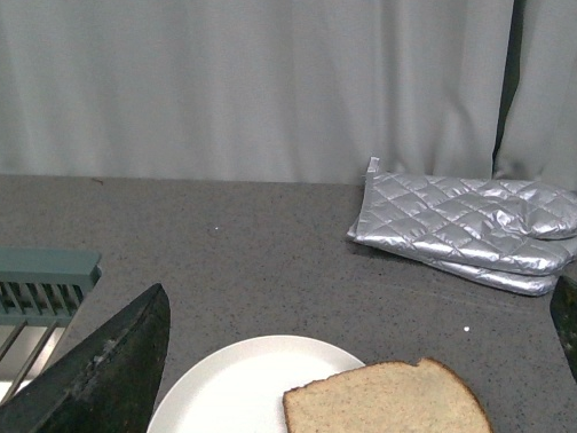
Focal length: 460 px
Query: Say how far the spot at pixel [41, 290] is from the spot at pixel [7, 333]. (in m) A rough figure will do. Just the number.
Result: 0.06
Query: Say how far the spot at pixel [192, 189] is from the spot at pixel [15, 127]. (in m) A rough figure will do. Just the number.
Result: 0.25
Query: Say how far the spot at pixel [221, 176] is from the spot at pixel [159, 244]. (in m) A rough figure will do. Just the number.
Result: 0.15
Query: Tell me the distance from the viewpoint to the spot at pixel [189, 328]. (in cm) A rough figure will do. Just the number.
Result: 43
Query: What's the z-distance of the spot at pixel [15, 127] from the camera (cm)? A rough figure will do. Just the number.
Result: 62
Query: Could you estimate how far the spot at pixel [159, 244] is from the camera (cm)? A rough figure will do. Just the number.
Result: 53
